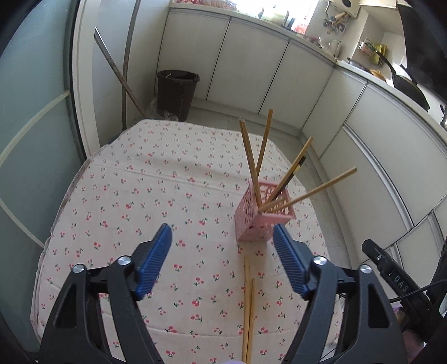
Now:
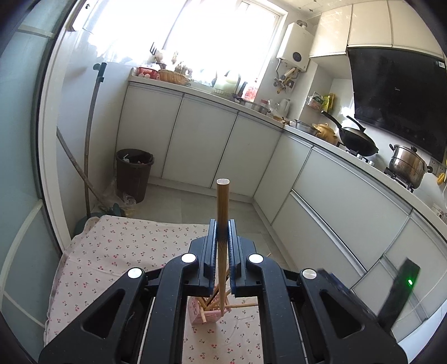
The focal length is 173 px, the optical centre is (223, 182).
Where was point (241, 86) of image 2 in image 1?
[290, 20]
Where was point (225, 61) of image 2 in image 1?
out of view
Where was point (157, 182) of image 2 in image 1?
[201, 105]
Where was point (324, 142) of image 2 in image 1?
[379, 80]
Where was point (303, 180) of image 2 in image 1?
[357, 116]
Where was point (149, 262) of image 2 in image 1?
[191, 161]
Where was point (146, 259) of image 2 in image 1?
[189, 158]
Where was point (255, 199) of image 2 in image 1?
[304, 132]
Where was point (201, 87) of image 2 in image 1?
[247, 18]
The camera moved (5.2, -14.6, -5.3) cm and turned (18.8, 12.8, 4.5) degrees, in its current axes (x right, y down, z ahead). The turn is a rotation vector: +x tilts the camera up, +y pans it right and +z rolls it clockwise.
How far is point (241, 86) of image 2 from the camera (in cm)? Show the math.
Same point in image 1: (290, 20)
Lens distortion: too large to triangulate
Depth ~ 148.0 cm
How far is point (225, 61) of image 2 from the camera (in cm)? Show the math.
Same point in image 1: out of view, so can't triangulate
Depth ~ 147.5 cm
